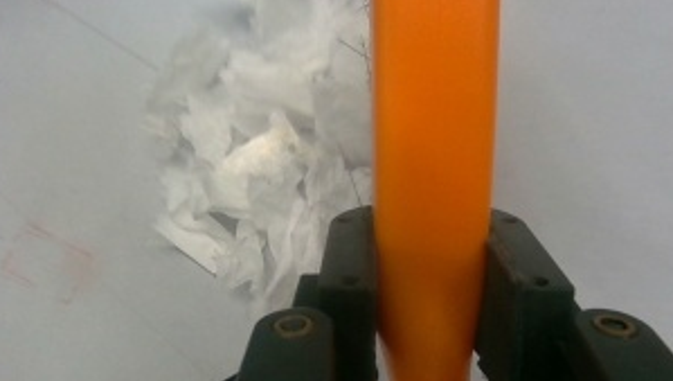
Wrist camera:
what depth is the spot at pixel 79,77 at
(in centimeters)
I'd estimate 25.8 centimeters.
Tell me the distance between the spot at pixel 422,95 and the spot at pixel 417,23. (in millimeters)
Roughly 12 millimeters in a straight line.
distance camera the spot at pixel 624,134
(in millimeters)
That's 170 millimeters.
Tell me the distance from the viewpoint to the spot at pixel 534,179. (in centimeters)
Depth: 17.6 centimeters.
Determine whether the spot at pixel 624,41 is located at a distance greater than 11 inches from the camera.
no
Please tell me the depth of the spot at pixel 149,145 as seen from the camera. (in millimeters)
Depth: 233 millimeters.
